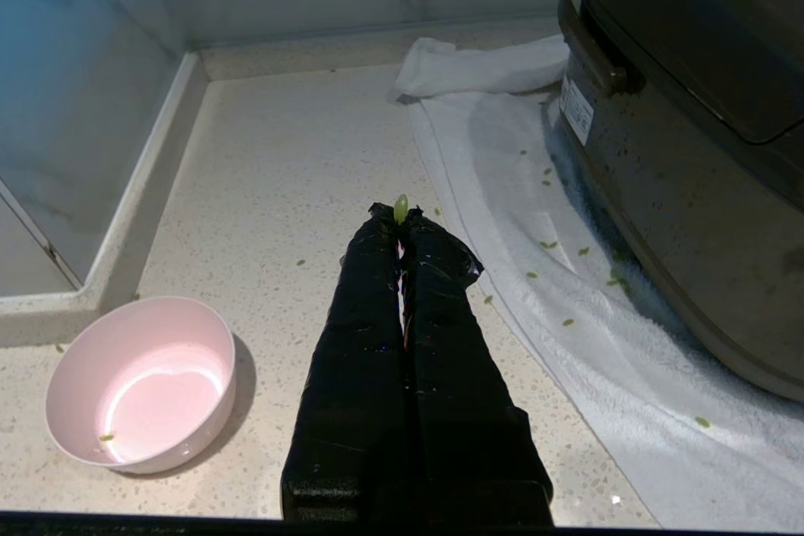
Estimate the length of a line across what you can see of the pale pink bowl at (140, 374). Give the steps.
Physical span ~ 11.7 cm
Edge pixels: (140, 301), (140, 473)
Span in pixels = 473 - 301 = 172 px
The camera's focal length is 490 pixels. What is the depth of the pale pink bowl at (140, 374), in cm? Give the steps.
Distance from the camera = focal length * physical span / span in pixels = 490 * 11.7 / 172 = 33.3 cm
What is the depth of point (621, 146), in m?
0.327
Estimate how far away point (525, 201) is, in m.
0.431
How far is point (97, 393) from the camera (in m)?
0.336
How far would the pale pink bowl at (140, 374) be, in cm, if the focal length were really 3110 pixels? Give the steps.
Distance from the camera = focal length * physical span / span in pixels = 3110 * 11.7 / 172 = 211.6 cm
